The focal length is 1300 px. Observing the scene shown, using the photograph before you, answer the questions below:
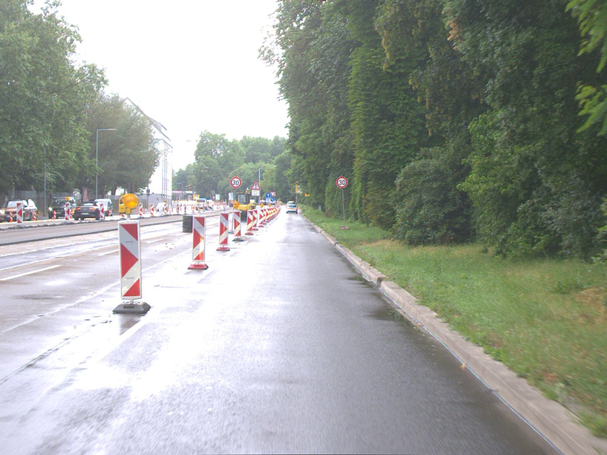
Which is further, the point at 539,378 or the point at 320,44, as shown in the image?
the point at 320,44

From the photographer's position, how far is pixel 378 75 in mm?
44312

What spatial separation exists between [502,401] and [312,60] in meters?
53.6

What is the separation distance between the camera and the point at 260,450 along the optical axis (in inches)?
320

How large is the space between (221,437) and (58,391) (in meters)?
2.40

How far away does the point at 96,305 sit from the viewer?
1907 centimetres

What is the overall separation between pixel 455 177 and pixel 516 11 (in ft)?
55.7

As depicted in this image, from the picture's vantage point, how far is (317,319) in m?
17.6

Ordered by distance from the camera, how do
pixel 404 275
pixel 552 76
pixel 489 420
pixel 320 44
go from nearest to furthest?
pixel 489 420
pixel 552 76
pixel 404 275
pixel 320 44

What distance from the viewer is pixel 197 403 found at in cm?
996

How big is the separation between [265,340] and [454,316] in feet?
8.61

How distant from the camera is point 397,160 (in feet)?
146

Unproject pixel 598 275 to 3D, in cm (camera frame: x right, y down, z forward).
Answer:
(461, 74, 2029)

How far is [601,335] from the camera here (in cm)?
1258

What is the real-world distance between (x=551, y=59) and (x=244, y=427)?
1422 cm

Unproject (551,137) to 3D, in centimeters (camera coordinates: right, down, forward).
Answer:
(433, -156, 2269)

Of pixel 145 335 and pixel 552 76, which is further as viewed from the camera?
pixel 552 76

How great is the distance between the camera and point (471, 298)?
56.3 feet

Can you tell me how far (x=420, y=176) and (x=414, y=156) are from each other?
4.45 meters

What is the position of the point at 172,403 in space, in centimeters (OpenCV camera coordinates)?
(-102, 135, 1007)

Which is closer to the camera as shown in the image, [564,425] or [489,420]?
[564,425]

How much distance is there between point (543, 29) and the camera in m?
22.3

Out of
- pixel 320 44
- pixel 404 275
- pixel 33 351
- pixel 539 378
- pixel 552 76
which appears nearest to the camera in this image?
pixel 539 378
